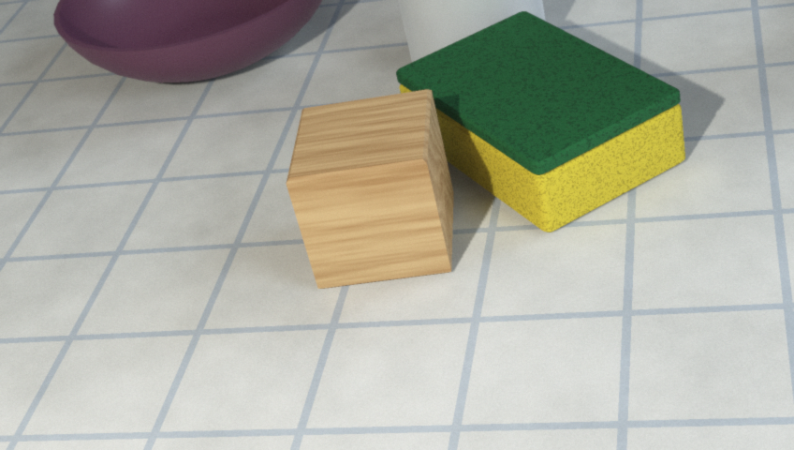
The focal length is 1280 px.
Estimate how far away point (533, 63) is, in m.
0.54
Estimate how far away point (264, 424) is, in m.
0.44
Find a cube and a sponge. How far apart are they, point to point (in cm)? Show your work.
Cube: at (373, 189), depth ≈ 46.5 cm
Sponge: at (548, 118), depth ≈ 49.8 cm
Offset across the image ≈ 7.3 cm
Depth offset = 49.8 - 46.5 = 3.3 cm
Total distance = √(offset across the image² + depth offset²) = √(7.3² + 3.3²) = 8.0 cm
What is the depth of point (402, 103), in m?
0.49
